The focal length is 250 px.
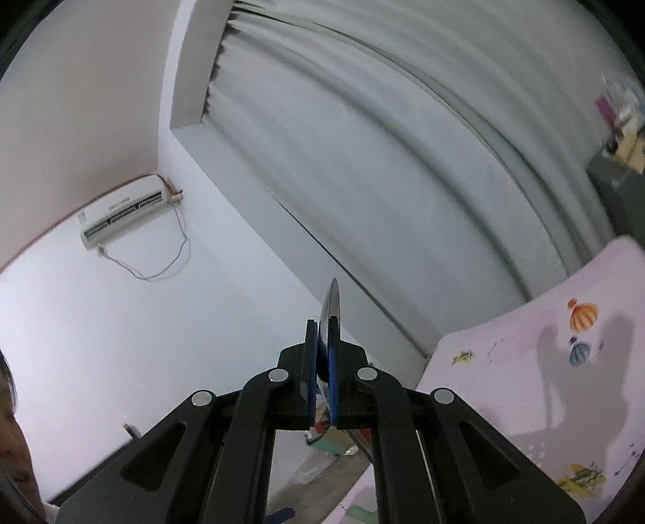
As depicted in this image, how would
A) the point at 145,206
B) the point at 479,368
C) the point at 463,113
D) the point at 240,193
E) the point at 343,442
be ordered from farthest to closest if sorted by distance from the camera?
the point at 145,206 → the point at 240,193 → the point at 343,442 → the point at 463,113 → the point at 479,368

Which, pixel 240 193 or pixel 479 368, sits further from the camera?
pixel 240 193

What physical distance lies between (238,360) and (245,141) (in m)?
1.39

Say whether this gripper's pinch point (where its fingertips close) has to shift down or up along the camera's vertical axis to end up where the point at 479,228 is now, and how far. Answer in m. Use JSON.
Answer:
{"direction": "up", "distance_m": 0.173}

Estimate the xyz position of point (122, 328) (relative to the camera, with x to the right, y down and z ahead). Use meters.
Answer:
(-1.301, 0.408, 1.200)

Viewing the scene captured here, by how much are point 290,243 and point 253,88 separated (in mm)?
945

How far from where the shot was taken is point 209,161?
1.39 m

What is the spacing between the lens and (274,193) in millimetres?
1413

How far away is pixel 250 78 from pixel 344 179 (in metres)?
0.85

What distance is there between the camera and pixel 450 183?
75.5cm

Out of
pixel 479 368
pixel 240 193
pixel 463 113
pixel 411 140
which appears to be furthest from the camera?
pixel 240 193

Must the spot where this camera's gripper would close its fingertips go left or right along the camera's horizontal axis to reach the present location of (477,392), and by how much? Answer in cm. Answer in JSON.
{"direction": "right", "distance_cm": 27.2}

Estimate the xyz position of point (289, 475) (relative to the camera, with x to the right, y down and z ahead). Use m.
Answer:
(-0.200, 1.364, 1.172)

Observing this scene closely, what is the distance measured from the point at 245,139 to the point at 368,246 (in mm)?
996

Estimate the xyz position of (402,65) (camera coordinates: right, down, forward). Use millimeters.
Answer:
(297, -730, 638)

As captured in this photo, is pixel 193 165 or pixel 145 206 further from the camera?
pixel 145 206

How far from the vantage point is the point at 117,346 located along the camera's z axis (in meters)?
1.13

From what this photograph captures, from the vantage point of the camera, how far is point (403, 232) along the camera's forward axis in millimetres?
984

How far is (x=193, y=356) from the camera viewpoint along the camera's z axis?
1.35 metres

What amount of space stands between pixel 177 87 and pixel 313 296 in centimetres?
166.6

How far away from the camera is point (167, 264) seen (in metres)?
1.54

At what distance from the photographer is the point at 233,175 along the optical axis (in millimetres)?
1420

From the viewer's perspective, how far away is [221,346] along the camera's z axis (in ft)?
4.76

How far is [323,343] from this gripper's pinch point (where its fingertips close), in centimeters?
2.5

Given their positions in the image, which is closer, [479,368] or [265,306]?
[479,368]

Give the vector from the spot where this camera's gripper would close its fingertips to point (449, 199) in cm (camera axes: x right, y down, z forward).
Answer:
(47.1, -28.1, 66.4)

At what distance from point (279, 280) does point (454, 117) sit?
115.3cm
